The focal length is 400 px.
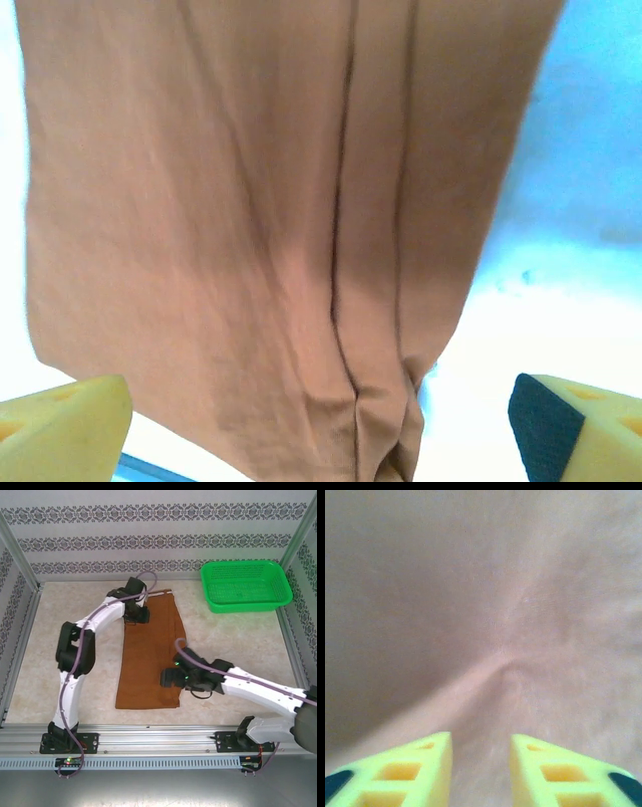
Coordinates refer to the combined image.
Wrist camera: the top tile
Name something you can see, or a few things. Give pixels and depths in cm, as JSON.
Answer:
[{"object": "pants", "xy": [251, 221], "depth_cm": 18.6}]

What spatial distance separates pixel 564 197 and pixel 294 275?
0.370 ft

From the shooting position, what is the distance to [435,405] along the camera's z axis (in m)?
0.175

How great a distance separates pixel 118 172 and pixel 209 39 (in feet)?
0.281

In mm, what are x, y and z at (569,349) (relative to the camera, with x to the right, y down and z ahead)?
(96, 40, 152)

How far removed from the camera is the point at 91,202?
22.2cm

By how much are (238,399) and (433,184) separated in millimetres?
141

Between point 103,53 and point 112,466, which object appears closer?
point 112,466

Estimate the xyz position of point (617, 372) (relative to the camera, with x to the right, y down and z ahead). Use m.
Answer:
(0.112, 0.048, 0.147)

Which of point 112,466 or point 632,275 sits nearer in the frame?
point 112,466

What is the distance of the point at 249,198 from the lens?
0.608 ft

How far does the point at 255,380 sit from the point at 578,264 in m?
0.151

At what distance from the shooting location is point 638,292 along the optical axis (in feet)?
0.463

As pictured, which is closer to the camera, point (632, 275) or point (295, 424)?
point (632, 275)

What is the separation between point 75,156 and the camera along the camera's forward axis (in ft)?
0.723

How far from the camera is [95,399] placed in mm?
81

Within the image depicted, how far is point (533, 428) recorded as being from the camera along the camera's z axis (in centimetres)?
8.5

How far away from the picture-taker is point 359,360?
0.171 metres
